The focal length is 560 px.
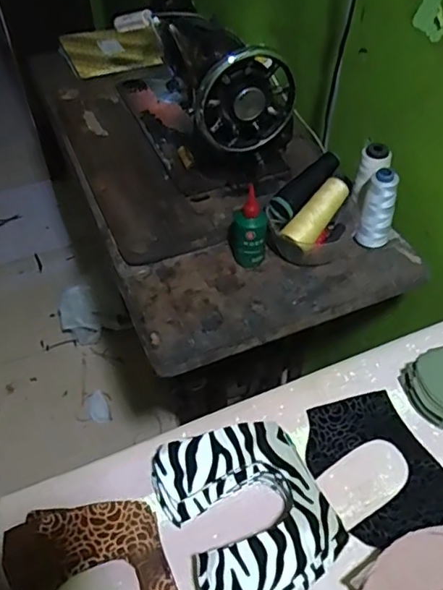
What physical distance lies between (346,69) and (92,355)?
1016 millimetres

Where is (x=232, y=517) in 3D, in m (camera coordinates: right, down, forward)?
(0.011, 0.209, 0.530)

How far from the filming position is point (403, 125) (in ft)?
2.514

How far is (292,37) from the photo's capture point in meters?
0.919

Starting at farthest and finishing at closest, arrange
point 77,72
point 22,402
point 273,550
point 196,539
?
point 22,402
point 77,72
point 196,539
point 273,550

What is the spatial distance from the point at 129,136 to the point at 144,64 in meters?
0.239

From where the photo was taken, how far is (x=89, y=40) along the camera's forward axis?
3.782 feet

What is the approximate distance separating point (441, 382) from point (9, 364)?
1.234 meters

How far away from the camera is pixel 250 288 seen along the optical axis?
71.9 centimetres

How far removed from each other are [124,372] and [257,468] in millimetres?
932

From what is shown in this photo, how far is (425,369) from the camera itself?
1.902ft

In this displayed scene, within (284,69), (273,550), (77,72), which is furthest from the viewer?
(77,72)

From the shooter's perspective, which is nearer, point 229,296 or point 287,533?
point 287,533

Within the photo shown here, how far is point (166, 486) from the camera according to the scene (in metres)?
0.506

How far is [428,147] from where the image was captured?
28.92 inches

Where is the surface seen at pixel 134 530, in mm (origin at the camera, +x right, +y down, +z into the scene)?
(-77, 210, 506)

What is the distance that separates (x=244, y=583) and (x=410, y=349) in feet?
1.023

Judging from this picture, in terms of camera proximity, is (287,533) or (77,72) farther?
(77,72)

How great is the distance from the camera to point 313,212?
2.346 feet

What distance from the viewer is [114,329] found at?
149.0 centimetres

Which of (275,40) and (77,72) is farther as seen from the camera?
(77,72)

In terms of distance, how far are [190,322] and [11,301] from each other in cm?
114.2

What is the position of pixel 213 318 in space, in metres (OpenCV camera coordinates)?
(-0.009, 0.029, 0.690)
